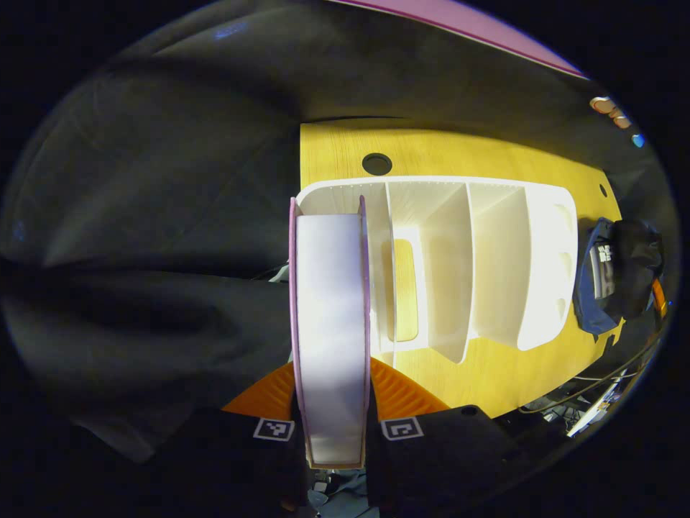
1. depth of the spot at x=475, y=118
Measure in centimeters.
27.2 cm
2. Could you work out the distance between the spot at x=463, y=380 and the spot at x=507, y=296? Measure in centimeters.
21.8 cm
3. Need the camera-distance difference: the spot at x=215, y=308 minus the spot at x=463, y=380. Measure in centimeters.
17.6 cm
4. Distance of the spot at x=149, y=183 from the lens? Measure in centimeters.
20.0 cm
